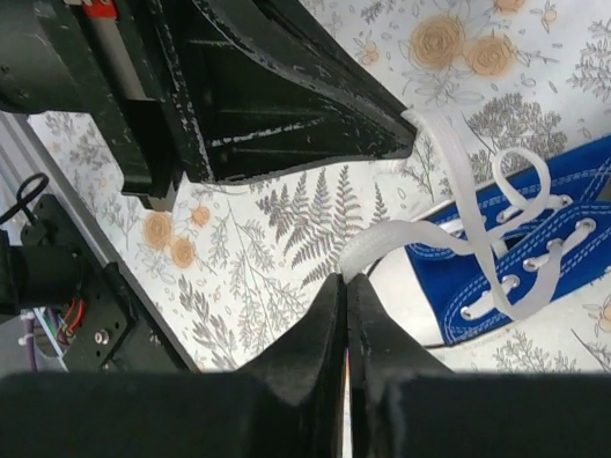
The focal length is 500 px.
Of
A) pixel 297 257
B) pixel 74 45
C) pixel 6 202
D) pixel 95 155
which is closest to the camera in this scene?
pixel 74 45

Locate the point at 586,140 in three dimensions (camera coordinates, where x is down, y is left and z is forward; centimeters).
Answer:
(-5.4, -17.2, 29.0)

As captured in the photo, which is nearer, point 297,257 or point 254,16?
point 254,16

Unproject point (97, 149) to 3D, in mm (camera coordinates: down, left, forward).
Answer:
(-84, 217, 545)

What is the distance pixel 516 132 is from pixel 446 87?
0.196ft

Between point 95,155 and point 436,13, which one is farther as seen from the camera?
point 95,155

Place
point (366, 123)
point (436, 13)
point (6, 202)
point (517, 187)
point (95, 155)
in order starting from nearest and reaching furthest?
point (366, 123), point (517, 187), point (436, 13), point (95, 155), point (6, 202)

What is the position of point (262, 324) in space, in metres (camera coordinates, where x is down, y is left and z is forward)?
(0.078, 0.035, 0.418)

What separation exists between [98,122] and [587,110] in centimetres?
27.4

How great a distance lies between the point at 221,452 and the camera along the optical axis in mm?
32

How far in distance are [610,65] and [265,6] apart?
0.236 meters

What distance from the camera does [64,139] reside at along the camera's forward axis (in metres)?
0.578

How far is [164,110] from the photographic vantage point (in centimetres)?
15.9

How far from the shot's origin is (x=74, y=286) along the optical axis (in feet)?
1.708

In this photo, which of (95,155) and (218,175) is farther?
(95,155)

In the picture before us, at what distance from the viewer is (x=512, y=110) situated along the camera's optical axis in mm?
315

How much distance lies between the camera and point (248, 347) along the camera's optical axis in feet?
1.395

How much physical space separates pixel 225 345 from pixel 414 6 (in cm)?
31.2

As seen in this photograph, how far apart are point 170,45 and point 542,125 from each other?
25.0cm

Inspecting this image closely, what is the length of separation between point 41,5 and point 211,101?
58mm

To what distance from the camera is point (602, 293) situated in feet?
0.929

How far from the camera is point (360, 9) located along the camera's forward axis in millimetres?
380

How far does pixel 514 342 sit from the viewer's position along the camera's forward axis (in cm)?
31.0
